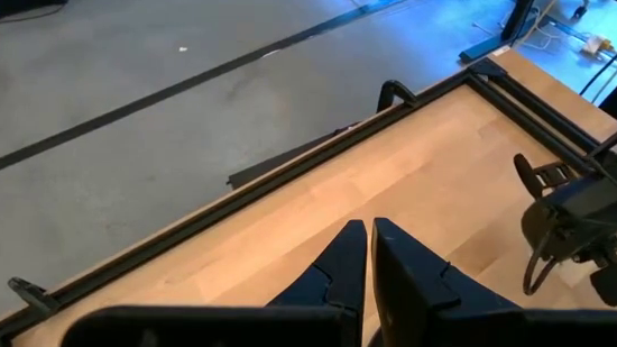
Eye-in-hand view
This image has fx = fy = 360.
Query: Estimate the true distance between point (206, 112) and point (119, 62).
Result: 63.7 centimeters
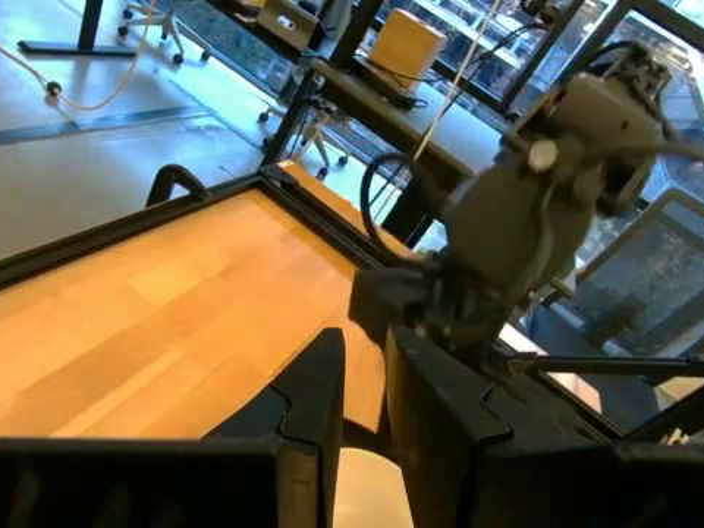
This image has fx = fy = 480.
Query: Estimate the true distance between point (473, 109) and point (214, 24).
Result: 289.4 centimeters
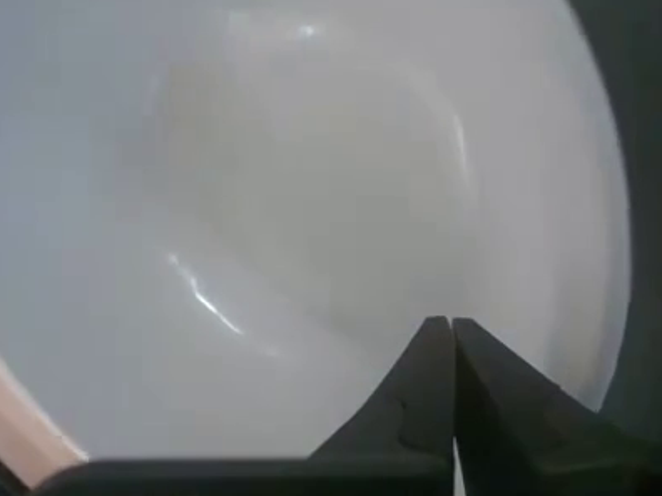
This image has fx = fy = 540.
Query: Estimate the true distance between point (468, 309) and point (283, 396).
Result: 5.7 centimeters
